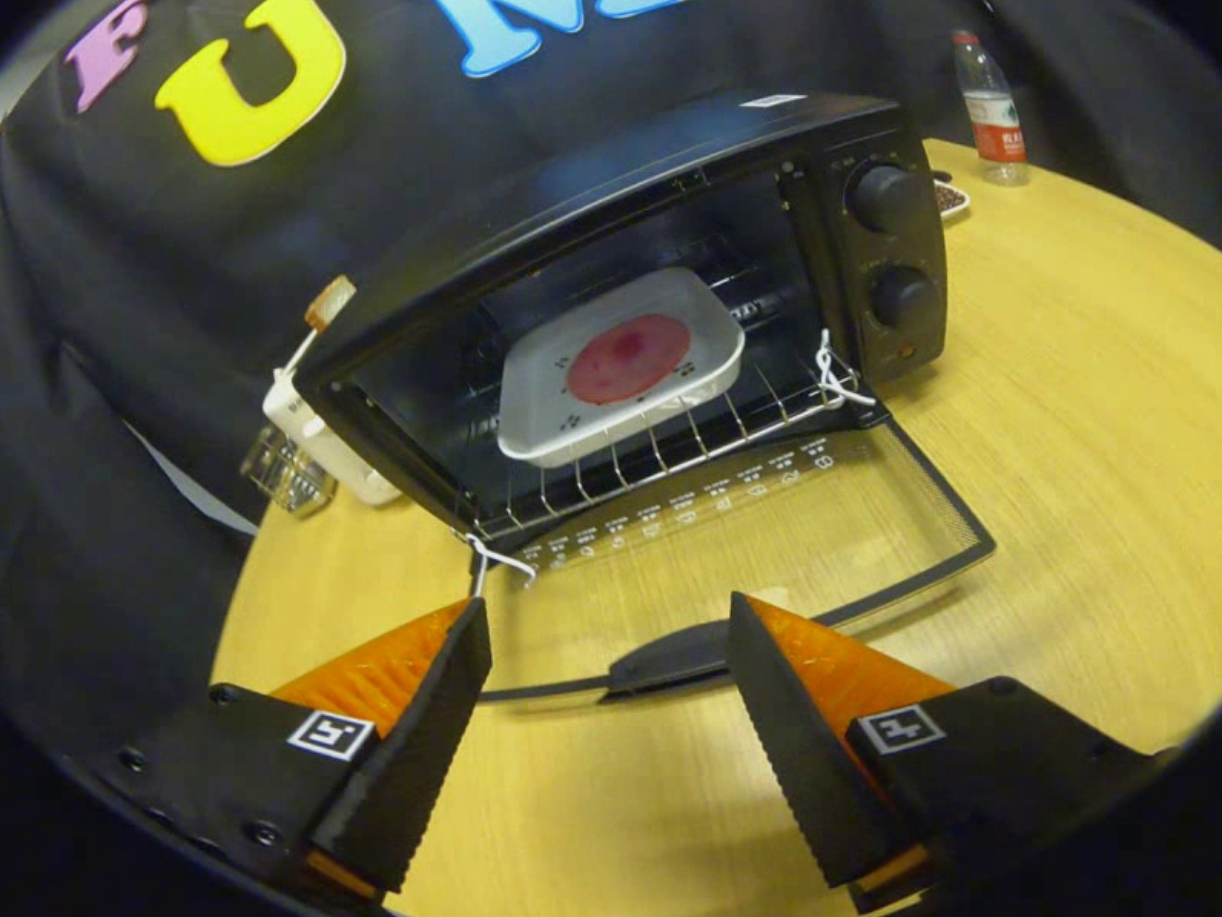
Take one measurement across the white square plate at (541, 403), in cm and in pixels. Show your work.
True size ≈ 15.3 cm
Edge pixels: (498, 419), (730, 314)
Apparent size = sqrt((730 - 498)^2 + (419 - 314)^2) = 255 px
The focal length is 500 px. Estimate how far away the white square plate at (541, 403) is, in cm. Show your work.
Depth = focal length * true size / apparent size = 500 * 15.3 / 255 = 30.0 cm
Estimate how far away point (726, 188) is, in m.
0.18
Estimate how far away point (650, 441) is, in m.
0.26
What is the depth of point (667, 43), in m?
0.48
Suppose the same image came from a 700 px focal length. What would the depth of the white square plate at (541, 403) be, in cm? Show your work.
Depth = focal length * true size / apparent size = 700 * 15.3 / 255 = 42.0 cm
